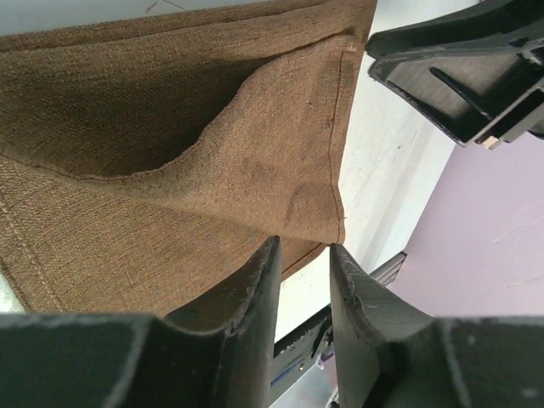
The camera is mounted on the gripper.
Input: For my depth test, please say which of the surface at 541,243 and the surface at 263,96 is the farther object.
[a] the surface at 263,96
[b] the surface at 541,243
Output: b
Input: From where the camera stands, is the surface at 65,250 or the surface at 305,324 closer?
[a] the surface at 65,250
[b] the surface at 305,324
Output: a
Input: The surface at 288,125 or the surface at 541,306, farther from camera?
[a] the surface at 541,306
[b] the surface at 288,125
Output: a
Input: Would you say the surface at 216,236 sits under 10 centimeters away from the camera?
[a] No
[b] Yes
Output: a
